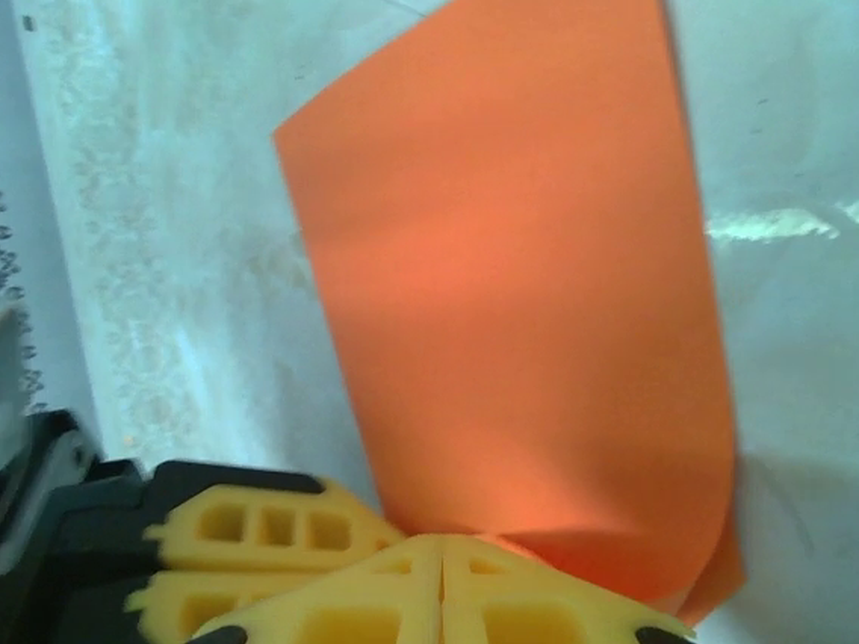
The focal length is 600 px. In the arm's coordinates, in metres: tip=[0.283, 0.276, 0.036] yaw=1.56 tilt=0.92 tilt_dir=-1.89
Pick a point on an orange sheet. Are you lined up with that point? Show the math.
Orange sheet: pixel (493, 188)
Spot straight below the gripper: (555, 512)
Gap right in the picture ≈ -0.016 m
Gap up in the picture ≈ 0.059 m
Picture right, in the arm's axes = (cos(yaw), sin(yaw)) = (cos(1.56), sin(1.56)) = (0.011, 1.000)
Picture up, in the arm's axes = (-sin(yaw), cos(yaw)) = (-1.000, 0.011)
Move = gap right × picture right + gap up × picture up = -0.016 × (0.011, 1.000) + 0.059 × (-1.000, 0.011) = (-0.059, -0.015) m
Target = tip + move = (0.283, 0.276) + (-0.059, -0.015) = (0.224, 0.261) m
Distance to move = √((-0.059)² + (-0.015)²) = 0.061 m
Lined up (within 0.02 m)? 0.061 ≥ 0.02, so no
